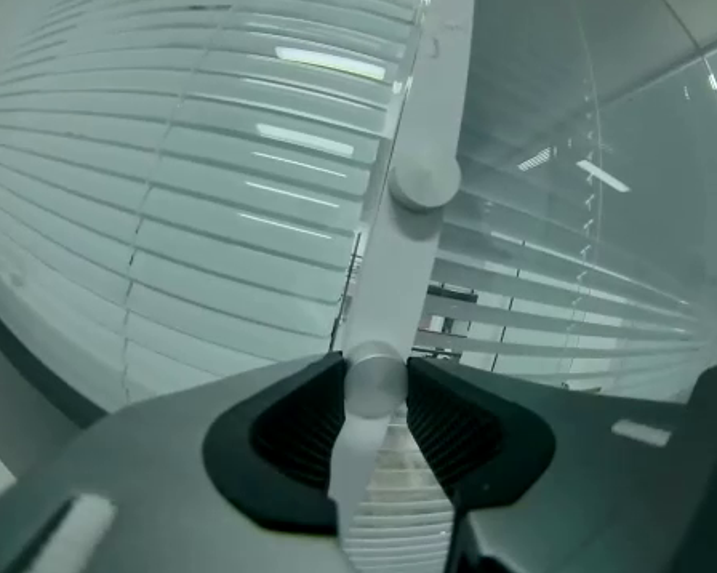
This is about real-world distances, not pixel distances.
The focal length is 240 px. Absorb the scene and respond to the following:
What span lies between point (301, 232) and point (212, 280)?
52mm

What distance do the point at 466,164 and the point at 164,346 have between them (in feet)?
0.657

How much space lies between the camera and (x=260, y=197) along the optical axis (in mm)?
109

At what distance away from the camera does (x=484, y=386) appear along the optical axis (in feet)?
0.224

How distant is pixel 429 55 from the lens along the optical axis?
0.280ft

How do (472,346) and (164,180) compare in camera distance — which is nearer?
(164,180)

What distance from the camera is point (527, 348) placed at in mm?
140

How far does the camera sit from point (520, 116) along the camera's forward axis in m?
0.119

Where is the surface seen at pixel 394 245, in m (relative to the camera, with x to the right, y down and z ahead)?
(0.015, -0.017, 0.099)

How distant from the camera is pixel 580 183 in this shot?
13.1 cm

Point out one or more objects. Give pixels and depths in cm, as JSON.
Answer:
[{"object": "white blind knob", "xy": [375, 376], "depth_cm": 10.2}]

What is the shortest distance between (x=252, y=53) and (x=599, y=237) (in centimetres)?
27.7

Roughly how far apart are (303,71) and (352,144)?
53mm

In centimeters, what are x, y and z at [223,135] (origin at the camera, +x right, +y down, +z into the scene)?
(-7.2, -7.5, 10.1)

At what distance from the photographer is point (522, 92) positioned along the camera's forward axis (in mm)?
116

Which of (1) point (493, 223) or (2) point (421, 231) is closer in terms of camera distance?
(2) point (421, 231)

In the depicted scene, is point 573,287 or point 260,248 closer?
point 260,248

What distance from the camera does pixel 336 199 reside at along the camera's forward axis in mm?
112
